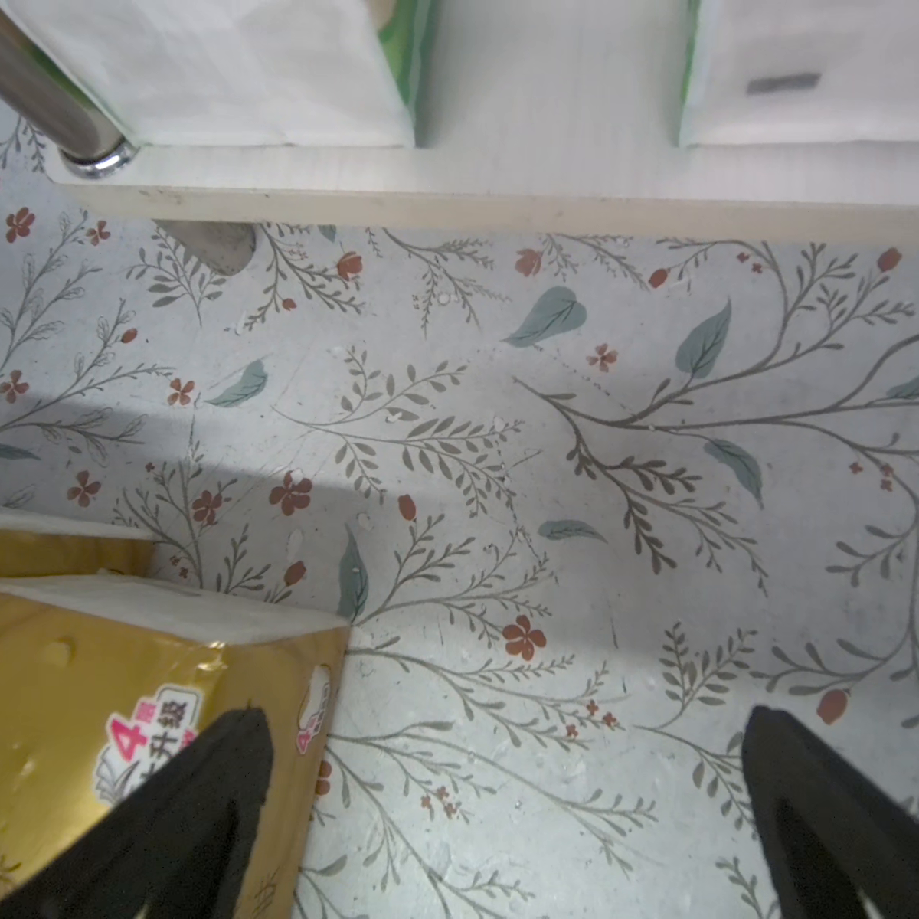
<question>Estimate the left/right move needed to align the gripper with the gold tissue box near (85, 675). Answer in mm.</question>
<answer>106 mm to the left</answer>
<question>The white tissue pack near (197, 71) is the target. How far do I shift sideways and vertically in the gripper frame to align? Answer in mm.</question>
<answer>80 mm to the left and 110 mm up</answer>
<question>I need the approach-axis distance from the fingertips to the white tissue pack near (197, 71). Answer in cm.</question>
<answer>9.4 cm</answer>
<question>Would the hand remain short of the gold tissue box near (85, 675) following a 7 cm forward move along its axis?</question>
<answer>no</answer>
